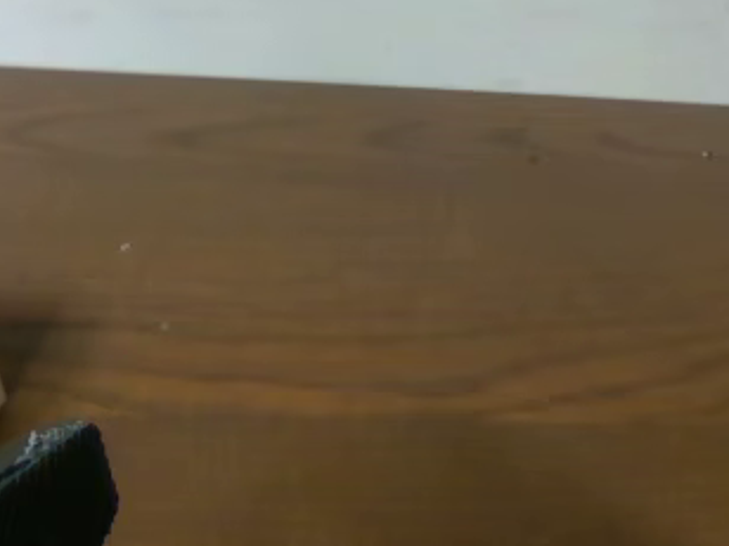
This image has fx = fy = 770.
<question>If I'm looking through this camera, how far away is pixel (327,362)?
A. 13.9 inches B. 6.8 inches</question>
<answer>A. 13.9 inches</answer>
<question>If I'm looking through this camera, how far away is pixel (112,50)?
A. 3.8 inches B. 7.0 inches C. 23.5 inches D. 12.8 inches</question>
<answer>C. 23.5 inches</answer>
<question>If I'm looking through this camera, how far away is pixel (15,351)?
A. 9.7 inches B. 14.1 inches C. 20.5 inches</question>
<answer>B. 14.1 inches</answer>
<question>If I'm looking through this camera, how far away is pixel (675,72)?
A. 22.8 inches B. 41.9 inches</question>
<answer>A. 22.8 inches</answer>
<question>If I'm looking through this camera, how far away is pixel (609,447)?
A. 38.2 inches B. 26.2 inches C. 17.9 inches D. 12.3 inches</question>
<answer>D. 12.3 inches</answer>
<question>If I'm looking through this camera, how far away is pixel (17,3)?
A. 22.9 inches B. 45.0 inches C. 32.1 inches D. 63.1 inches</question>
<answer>A. 22.9 inches</answer>
